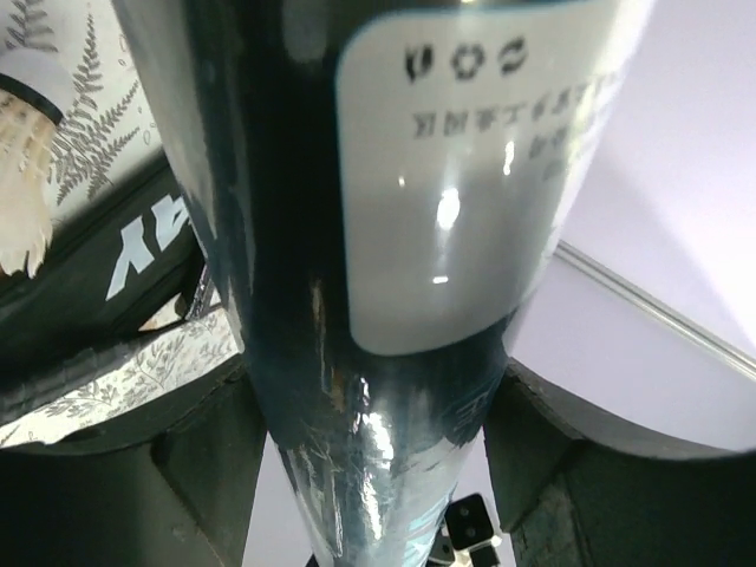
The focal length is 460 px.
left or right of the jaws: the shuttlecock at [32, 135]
left
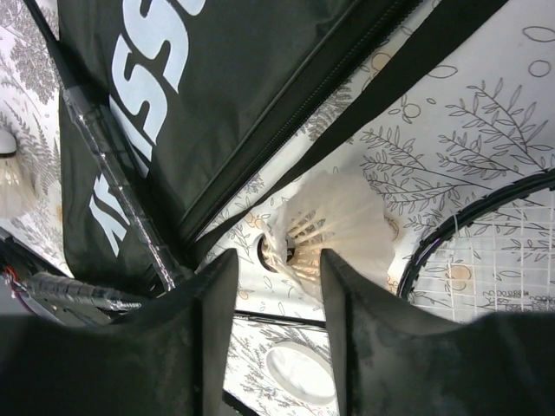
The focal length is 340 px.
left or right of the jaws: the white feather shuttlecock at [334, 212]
right
